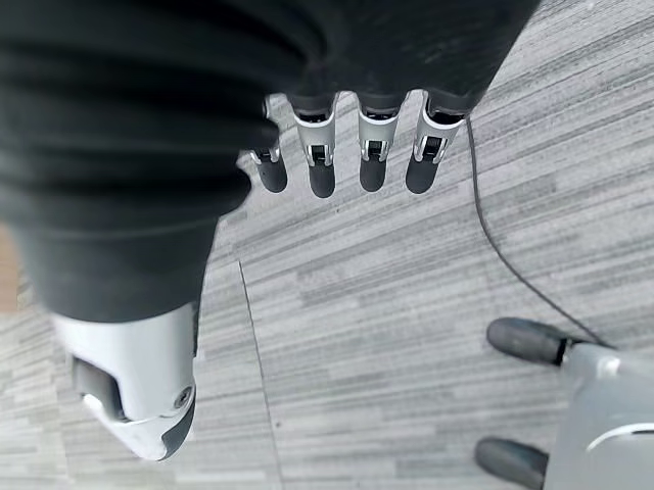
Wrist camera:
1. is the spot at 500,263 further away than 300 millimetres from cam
Yes.
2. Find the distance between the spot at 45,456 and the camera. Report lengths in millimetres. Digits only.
1154
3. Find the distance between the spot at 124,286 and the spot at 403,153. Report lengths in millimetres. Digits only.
640
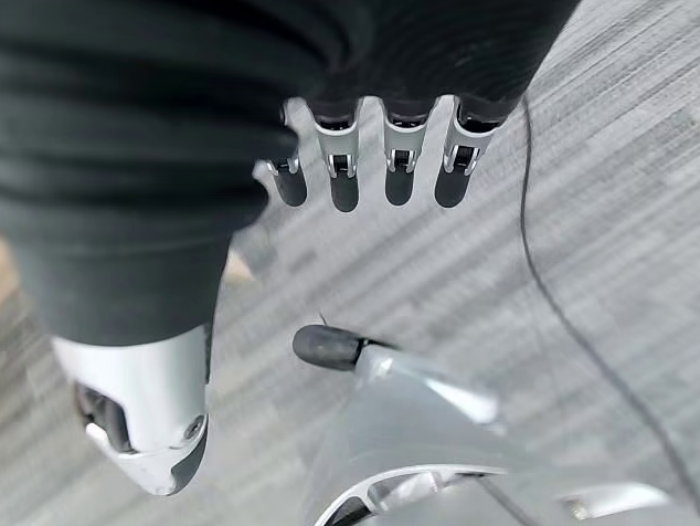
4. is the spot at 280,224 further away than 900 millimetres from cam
No.
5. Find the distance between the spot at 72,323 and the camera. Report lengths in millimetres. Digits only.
71
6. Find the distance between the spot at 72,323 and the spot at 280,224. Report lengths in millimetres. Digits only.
635
